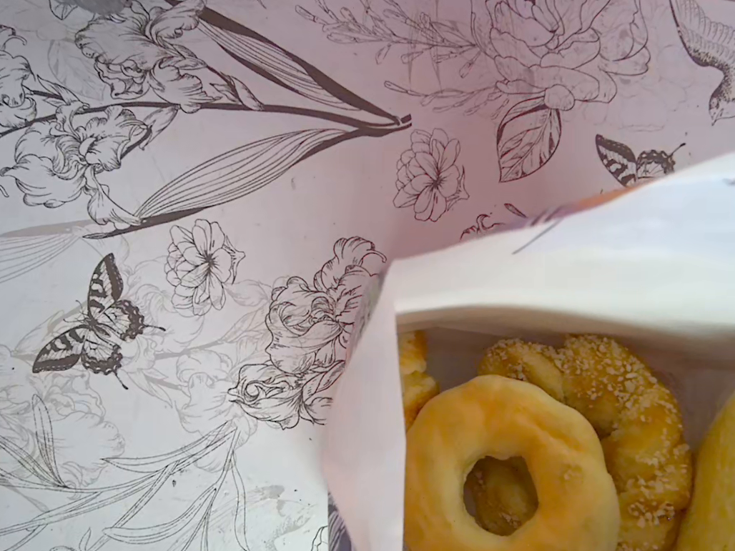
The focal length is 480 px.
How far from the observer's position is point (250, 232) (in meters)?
0.350

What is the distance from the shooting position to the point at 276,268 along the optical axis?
34.7 cm

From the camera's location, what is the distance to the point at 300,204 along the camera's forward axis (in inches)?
13.98

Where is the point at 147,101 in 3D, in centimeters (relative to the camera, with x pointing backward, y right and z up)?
(-36.4, -16.0, 11.7)

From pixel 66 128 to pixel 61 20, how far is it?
0.078m

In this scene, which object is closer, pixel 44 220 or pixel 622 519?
pixel 622 519

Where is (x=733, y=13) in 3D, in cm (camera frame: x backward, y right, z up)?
(-39.4, 28.5, 18.9)

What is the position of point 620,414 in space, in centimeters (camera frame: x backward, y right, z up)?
(-21.5, 11.5, -6.0)

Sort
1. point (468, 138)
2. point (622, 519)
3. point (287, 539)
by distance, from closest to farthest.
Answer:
1. point (622, 519)
2. point (287, 539)
3. point (468, 138)

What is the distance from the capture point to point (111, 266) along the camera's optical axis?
343 mm

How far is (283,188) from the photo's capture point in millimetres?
357

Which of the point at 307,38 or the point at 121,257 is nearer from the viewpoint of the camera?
the point at 121,257

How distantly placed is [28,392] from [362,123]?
11.57 inches

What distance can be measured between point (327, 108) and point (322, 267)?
11.2 centimetres

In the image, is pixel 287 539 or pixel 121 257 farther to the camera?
pixel 121 257

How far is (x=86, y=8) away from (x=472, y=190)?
0.307 metres

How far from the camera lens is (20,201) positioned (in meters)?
0.348

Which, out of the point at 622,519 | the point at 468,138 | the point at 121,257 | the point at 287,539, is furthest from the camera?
the point at 468,138

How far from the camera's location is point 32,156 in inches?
13.92

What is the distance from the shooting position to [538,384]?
21.1cm

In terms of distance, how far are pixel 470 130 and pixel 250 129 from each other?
0.162 m

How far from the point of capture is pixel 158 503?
1.037 feet

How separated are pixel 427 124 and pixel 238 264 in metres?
0.169
